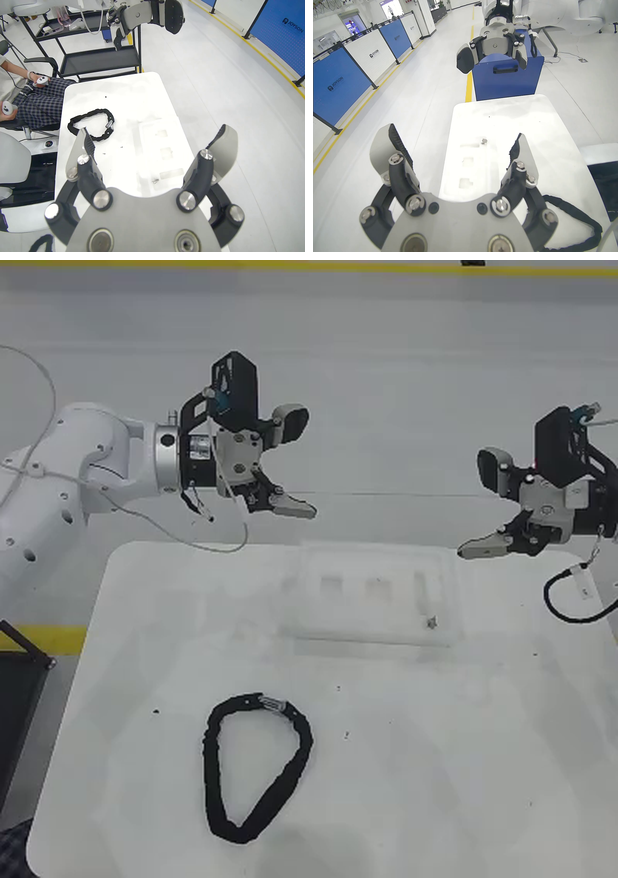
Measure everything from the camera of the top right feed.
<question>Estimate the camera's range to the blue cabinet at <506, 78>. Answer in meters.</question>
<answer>0.709 m.</answer>
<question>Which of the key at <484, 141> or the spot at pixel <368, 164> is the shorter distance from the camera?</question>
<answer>The key at <484, 141>.</answer>
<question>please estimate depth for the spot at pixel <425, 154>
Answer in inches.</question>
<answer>53.4 in.</answer>
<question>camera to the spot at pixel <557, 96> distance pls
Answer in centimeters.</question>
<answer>144.0 cm.</answer>
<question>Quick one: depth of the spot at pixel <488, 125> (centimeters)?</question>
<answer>64.8 cm.</answer>
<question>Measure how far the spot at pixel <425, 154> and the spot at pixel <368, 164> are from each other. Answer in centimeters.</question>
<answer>82.2 cm.</answer>
